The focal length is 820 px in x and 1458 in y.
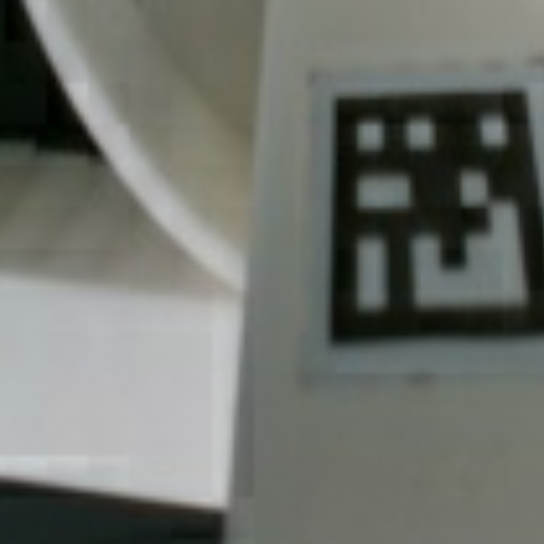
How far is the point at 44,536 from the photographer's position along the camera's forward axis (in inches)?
7.09

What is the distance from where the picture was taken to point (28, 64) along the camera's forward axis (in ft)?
0.51

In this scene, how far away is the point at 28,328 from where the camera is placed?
0.430ft

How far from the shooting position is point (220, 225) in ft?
0.36

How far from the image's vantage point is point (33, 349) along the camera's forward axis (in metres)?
0.13

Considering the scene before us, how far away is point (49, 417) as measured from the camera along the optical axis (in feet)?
0.44

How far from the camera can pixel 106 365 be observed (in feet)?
0.42

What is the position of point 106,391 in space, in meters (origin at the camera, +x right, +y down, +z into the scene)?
(-0.025, 0.010, 0.131)

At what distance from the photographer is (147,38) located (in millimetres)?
115

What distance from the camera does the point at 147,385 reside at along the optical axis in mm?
129
